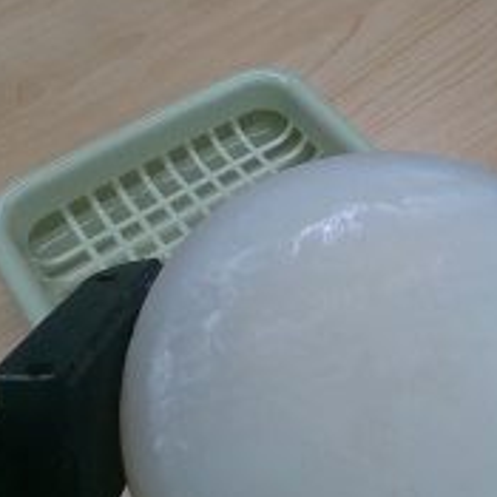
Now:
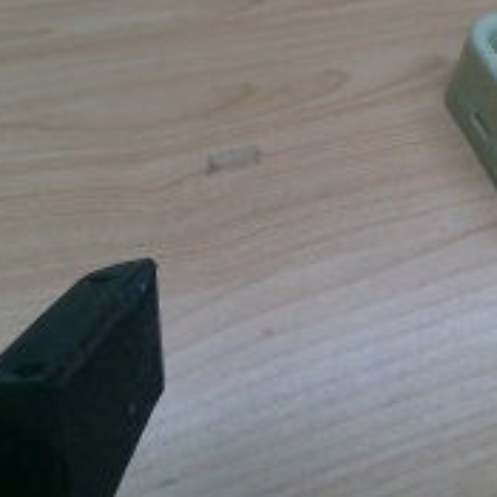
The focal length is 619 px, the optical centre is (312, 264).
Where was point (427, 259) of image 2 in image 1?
out of view
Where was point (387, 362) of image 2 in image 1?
out of view
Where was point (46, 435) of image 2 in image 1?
on the gripper
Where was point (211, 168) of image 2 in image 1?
out of view
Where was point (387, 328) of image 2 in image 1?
out of view
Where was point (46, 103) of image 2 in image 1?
out of view
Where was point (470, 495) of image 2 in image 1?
out of view
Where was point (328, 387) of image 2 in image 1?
out of view
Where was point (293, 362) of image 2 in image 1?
out of view
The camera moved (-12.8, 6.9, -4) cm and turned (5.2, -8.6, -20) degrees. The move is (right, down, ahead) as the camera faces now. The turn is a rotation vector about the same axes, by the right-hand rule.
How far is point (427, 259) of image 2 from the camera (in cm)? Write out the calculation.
Same point in image 1: out of view, so can't triangulate
Depth ≈ 21.6 cm
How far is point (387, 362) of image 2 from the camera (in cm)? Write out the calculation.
Same point in image 1: out of view, so can't triangulate
Depth ≈ 19.2 cm
